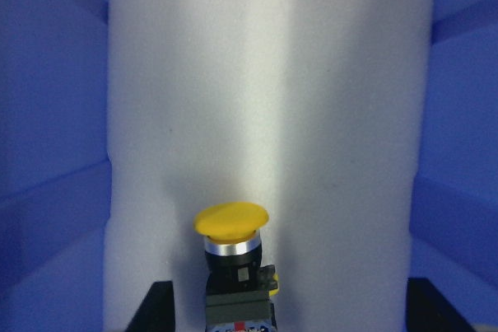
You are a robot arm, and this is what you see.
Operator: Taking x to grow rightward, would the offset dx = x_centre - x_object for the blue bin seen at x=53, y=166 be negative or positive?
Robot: positive
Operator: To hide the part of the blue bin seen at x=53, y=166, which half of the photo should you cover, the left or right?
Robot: left
